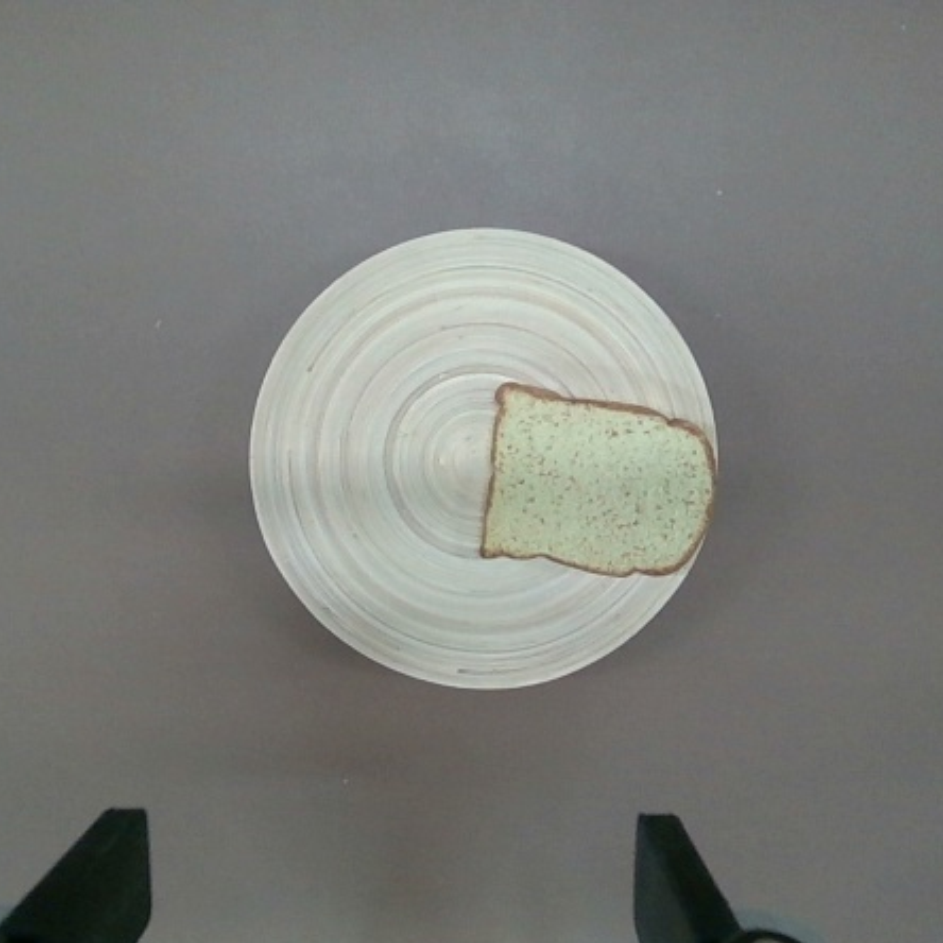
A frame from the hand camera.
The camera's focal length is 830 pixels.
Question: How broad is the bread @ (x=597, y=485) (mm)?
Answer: ~139 mm

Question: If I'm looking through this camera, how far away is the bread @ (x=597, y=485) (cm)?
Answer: ~52.1 cm

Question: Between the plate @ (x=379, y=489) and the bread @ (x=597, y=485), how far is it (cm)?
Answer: ~14.6 cm

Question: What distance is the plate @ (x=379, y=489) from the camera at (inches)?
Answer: ~22.0 in

